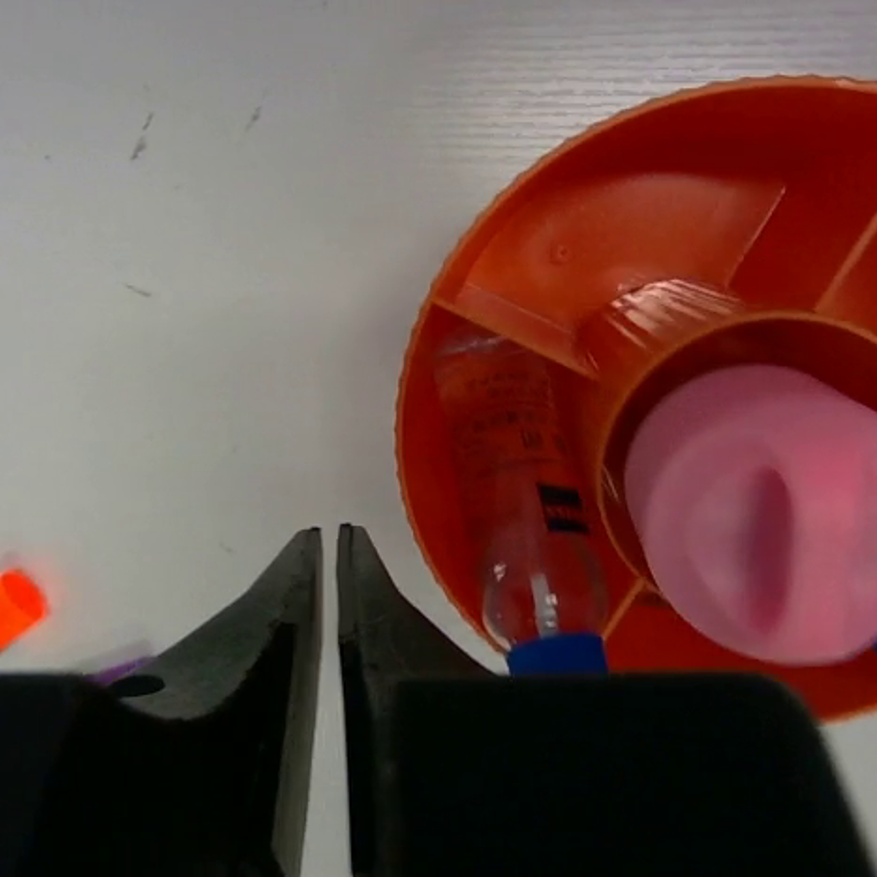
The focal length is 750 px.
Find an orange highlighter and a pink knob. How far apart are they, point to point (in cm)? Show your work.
Orange highlighter: at (8, 605), depth ~ 31.7 cm
Pink knob: at (789, 511), depth ~ 11.0 cm
Gap across the image ~ 22.2 cm
Depth gap = 31.7 - 11.0 = 20.7 cm
Straight-line distance = sqrt(gap across the image**2 + depth gap**2) = sqrt(22.2**2 + 20.7**2) = 30.4 cm
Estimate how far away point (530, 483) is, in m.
0.18
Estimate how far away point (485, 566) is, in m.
0.18
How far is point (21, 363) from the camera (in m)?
0.30
